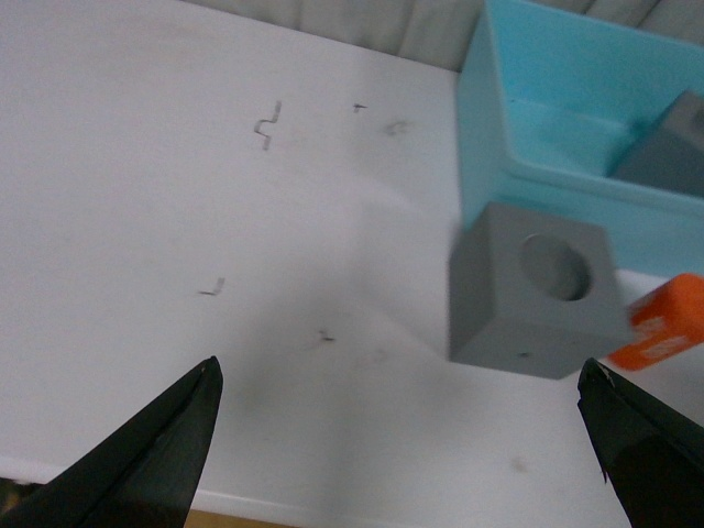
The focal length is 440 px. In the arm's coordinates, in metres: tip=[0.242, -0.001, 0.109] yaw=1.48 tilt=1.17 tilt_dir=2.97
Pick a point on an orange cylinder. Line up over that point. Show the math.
Orange cylinder: at (668, 316)
Where the gripper would land: (292, 501)
Gap right in the image: about 0.229 m
Gap up in the image: about 0.106 m
Image right, in the arm's axes = (cos(yaw), sin(yaw)) = (cos(1.48), sin(1.48)) = (0.091, 0.996)
Image up, in the arm's axes = (-sin(yaw), cos(yaw)) = (-0.996, 0.091)
Move = gap right * image right + gap up * image up = 0.229 * (0.091, 0.996) + 0.106 * (-0.996, 0.091) = (-0.085, 0.238) m
Goal = tip + move = (0.242, -0.001) + (-0.085, 0.238) = (0.157, 0.237) m
Distance to move = sqrt((-0.085)^2 + 0.238^2) = 0.253 m
Lined up before the move (within 0.02 m)? 0.253 >= 0.02, so no
